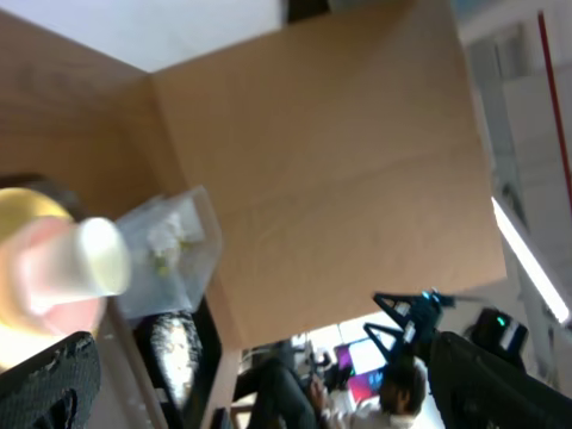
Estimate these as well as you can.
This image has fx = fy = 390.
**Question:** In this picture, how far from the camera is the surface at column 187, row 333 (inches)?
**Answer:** 29.1 inches.

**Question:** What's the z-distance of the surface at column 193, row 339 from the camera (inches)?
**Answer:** 30.2 inches.

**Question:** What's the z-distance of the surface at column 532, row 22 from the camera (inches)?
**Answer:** 119.7 inches.

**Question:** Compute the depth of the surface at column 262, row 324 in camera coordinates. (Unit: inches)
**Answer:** 45.5 inches.

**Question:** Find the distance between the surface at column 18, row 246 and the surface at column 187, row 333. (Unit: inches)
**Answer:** 18.1 inches.

